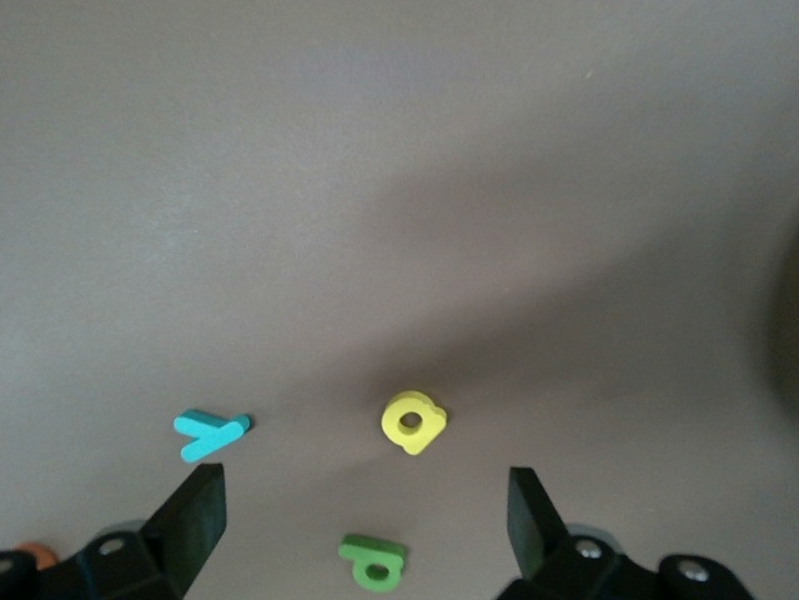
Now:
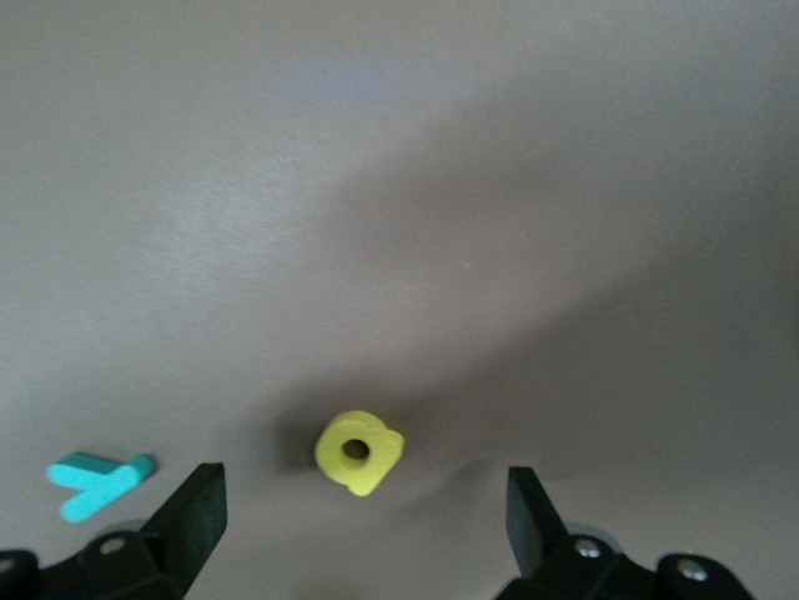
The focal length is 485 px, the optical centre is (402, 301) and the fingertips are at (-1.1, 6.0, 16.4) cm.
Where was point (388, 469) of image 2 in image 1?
[435, 435]
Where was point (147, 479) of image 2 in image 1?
[247, 432]
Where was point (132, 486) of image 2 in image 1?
[237, 438]
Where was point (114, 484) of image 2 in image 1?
[221, 435]
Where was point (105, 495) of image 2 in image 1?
[216, 443]
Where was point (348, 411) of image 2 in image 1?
[406, 390]
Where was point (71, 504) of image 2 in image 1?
[189, 448]
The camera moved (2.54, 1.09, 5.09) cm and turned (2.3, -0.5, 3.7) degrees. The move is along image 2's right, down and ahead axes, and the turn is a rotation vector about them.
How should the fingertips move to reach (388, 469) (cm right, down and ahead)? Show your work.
In image 1: (435, 435)
Lens distortion: small
Without the rotation = (435, 435) rotated by (-2.3, 0.5, -3.7) degrees = (449, 454)
Parallax in x = 449 − 388 = 61 px
Pixels from centre = 449 − 402 = 47 px
Depth = (focal length × move right − pixels from centre × move ahead) ÷ parallax = (485 × 2.54 − 47 × 5.09) ÷ 61 = (1231.9 − 239.23) ÷ 61 = 992.67 ÷ 61 = 16.3 cm
Right of the camera = (x − centre x) × depth ÷ focal length = (388 − 402) × 16.3 ÷ 485 = -0.5 cm
Down from the camera = (y − centre y) × depth ÷ focal length = (469 − 301) × 16.3 ÷ 485 = 5.6 cm
From the fingertips = (right, down, depth) − fingertips = (-0.5, 5.6, 16.3) − (-1.1, 6.0, 16.4) = (0.6, -0.4, -0.1) cm
Would the fingertips close on that exact spot? yes
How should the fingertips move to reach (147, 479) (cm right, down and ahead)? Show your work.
In image 1: (247, 432)
Lens distortion: small
Without the rotation = (247, 432) rotated by (-2.3, 0.5, -3.7) degrees = (259, 462)
Parallax in x = 259 − 147 = 112 px
Pixels from centre = 259 − 402 = -143 px
Depth = (focal length × move right − pixels from centre × move ahead) ÷ parallax = (485 × 2.54 − (-143) × 5.09) ÷ 112 = (1231.9 − (-727.87)) ÷ 112 = 1959.77 ÷ 112 = 17.5 cm
Right of the camera = (x − centre x) × depth ÷ focal length = (147 − 402) × 17.5 ÷ 485 = -9.2 cm
Down from the camera = (y − centre y) × depth ÷ focal length = (479 − 301) × 17.5 ÷ 485 = 6.4 cm
From the fingertips = (right, down, depth) − fingertips = (-9.2, 6.4, 17.5) − (-1.1, 6.0, 16.4) = (-8.1, 0.4, 1.1) cm
Would the fingertips close on that exact spot? no
